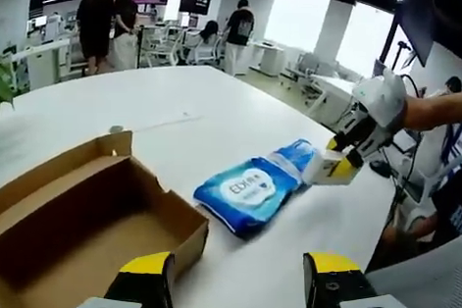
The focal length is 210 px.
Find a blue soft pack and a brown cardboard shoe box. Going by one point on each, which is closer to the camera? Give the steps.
Blue soft pack: pixel (245, 195), depth ≈ 33.9 cm
Brown cardboard shoe box: pixel (108, 192), depth ≈ 25.4 cm
Compare the depths: 25.4 < 33.9
Answer: brown cardboard shoe box
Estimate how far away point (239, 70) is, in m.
3.899
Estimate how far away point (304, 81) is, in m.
4.166
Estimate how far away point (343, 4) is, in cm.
340.5
